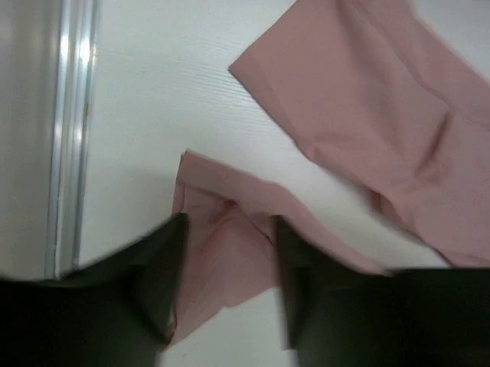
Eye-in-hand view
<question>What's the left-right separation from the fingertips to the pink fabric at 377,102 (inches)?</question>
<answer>7 in to the right</answer>
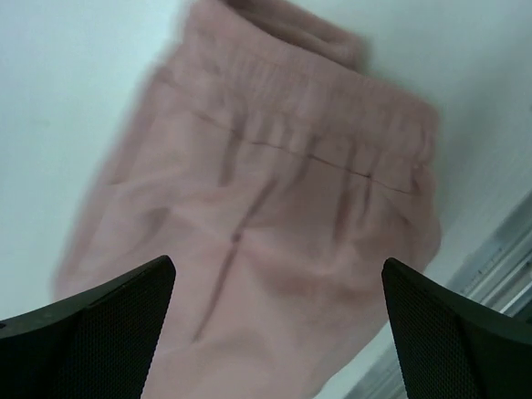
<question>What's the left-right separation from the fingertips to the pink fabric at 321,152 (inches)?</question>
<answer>1 in to the right</answer>
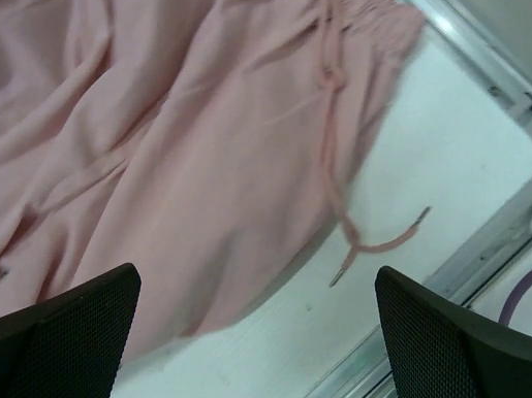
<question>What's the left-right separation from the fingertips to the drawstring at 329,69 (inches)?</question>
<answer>2 in to the right</answer>
